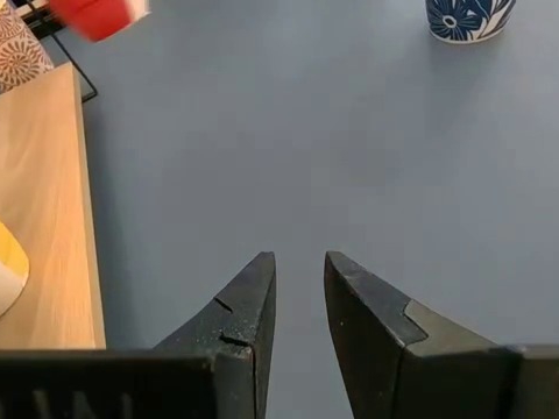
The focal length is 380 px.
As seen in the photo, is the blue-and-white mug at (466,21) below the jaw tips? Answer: No
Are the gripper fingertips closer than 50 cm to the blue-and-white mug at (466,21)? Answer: Yes
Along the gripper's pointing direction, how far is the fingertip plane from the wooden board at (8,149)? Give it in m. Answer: 0.258 m
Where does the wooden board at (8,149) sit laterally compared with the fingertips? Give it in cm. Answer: Left by 26.2 cm
